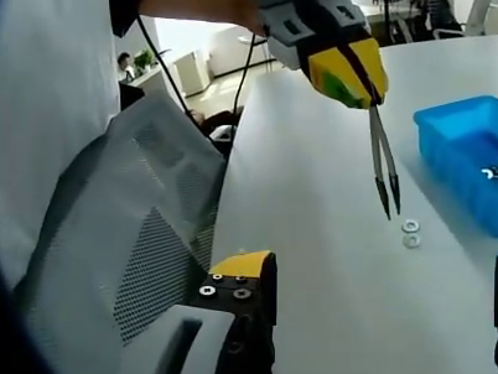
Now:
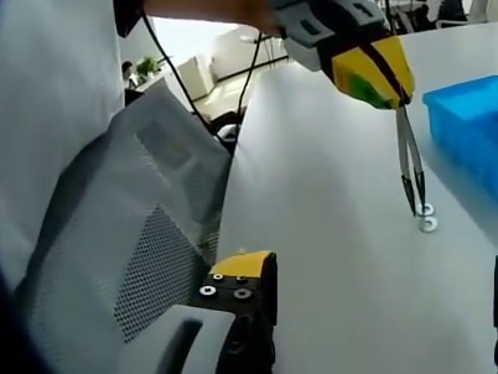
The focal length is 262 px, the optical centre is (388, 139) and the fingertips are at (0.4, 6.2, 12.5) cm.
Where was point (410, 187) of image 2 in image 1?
[383, 190]
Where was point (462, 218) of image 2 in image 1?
[445, 236]
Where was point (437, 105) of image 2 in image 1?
[428, 124]
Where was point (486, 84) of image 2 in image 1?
[477, 105]
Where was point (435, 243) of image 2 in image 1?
[419, 259]
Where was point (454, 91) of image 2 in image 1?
[445, 110]
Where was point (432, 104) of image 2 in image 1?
[423, 123]
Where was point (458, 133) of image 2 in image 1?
[447, 151]
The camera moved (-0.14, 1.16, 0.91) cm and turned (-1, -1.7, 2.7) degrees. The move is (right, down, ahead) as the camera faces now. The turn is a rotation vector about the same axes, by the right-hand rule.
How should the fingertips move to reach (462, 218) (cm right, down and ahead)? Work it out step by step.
Same point in image 1: (445, 236)
Lens distortion: too large to triangulate
Estimated depth ≈ 20.3 cm
Right of the camera ≈ 6.1 cm
Down from the camera ≈ 6.5 cm
From the fingertips = (right, down, depth) − fingertips = (6.1, 6.5, 20.3) − (0.4, 6.2, 12.5) = (5.7, 0.3, 7.8) cm
Between the fingers? no
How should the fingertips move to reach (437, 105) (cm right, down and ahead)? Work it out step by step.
Same point in image 1: (428, 124)
Lens distortion: small
With the camera's turn undone = (428, 124) rotated by (1, 1.7, -2.7) degrees = (435, 117)
Parallax in y = 117 − 105 = 12 px
Pixels from centre = 117 − 139 = -22 px
Depth = (focal length × move down − pixels from centre × move ahead) / parallax = (262 × 1.16 − (-22) × 0.91) / 12 = (303.92 − (-20.02)) / 12 = 323.94 / 12 = 27.0 cm
Right of the camera ≈ 5.2 cm
Down from the camera ≈ -3.5 cm
From the fingertips = (right, down, depth) − fingertips = (5.2, -3.5, 27.0) − (0.4, 6.2, 12.5) = (4.8, -9.7, 14.5) cm
Between the fingers? no
